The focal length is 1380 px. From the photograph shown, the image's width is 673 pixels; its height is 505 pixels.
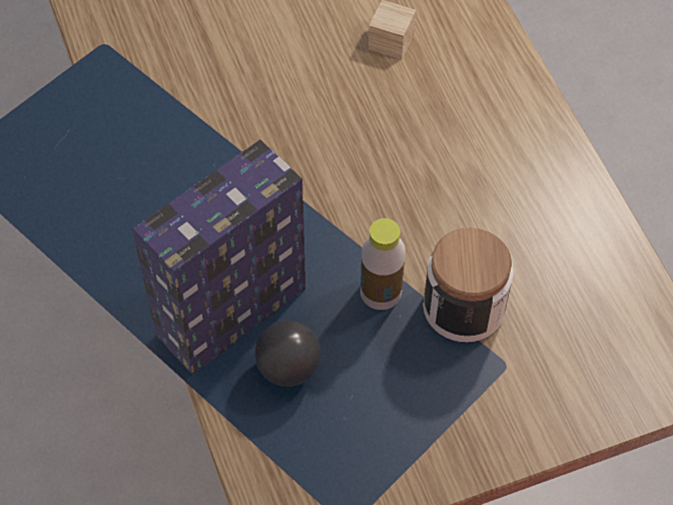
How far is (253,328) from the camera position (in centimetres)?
143.9

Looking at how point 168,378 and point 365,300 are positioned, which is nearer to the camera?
point 365,300

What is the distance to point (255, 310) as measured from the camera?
4.634 ft

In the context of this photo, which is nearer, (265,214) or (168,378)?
(265,214)

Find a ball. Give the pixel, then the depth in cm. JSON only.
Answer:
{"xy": [287, 353], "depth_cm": 135.4}

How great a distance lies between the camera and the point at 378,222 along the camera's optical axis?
1.368 metres

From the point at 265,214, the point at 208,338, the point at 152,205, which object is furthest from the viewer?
the point at 152,205

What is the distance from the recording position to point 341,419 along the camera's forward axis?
1.386 metres

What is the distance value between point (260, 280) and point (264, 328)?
0.085 meters

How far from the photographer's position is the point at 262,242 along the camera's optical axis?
132.2cm

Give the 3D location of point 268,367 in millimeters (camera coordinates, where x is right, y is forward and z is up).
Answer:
(-67, 1362, -113)

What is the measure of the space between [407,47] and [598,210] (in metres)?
0.308

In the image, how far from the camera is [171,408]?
206.5cm

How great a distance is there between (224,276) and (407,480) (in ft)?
0.886

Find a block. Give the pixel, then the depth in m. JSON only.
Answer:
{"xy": [392, 29], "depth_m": 1.601}

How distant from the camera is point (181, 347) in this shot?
137.7 cm

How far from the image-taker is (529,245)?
58.90 inches

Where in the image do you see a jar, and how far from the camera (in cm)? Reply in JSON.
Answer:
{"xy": [468, 285], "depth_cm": 135.6}

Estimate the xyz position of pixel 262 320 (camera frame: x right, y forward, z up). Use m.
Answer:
(-0.077, 1.441, -0.071)

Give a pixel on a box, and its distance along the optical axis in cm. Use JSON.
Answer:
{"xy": [223, 255], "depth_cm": 128.2}
